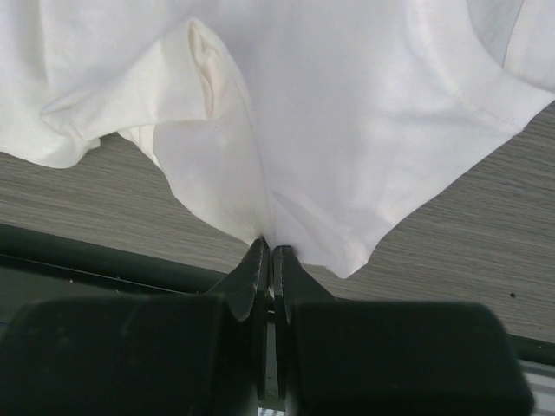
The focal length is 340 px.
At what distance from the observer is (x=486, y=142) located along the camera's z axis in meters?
0.218

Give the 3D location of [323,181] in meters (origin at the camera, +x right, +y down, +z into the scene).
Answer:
(0.030, -0.017, 0.229)

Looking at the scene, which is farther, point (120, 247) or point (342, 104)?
point (120, 247)

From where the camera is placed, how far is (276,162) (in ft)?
0.730

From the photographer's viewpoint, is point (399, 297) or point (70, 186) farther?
point (399, 297)

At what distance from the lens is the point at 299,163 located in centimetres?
22.4

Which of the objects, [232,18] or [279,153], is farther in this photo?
[279,153]

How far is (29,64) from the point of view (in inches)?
7.75

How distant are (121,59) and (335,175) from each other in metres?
0.147

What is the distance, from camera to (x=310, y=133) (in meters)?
0.217

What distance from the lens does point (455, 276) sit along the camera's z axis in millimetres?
265

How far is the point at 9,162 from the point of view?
0.760 feet

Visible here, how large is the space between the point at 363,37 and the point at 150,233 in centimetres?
19.6

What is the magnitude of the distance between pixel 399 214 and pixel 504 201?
0.075 meters

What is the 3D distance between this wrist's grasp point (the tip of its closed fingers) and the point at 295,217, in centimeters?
9.0

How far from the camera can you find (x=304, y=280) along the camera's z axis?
96 millimetres

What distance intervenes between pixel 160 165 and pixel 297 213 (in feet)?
0.310

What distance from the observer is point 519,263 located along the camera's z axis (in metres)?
0.258

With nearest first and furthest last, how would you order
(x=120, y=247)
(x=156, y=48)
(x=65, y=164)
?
(x=156, y=48), (x=65, y=164), (x=120, y=247)

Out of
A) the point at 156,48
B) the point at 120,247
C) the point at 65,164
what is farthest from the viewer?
the point at 120,247

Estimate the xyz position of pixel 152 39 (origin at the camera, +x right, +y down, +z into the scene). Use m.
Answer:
(-0.072, -0.096, 0.192)

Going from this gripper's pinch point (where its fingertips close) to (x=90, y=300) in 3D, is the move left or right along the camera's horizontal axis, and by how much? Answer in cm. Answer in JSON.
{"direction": "left", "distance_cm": 1.7}

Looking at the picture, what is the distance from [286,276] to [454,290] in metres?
0.226

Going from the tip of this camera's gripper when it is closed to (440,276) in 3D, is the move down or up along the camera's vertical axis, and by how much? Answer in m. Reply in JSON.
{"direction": "down", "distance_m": 0.036}

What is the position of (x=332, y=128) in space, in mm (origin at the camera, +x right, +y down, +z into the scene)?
(34, -50, 216)

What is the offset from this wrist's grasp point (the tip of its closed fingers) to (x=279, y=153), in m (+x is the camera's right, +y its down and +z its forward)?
(0.003, -0.053, 0.071)

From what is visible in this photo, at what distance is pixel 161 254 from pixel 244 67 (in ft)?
0.496
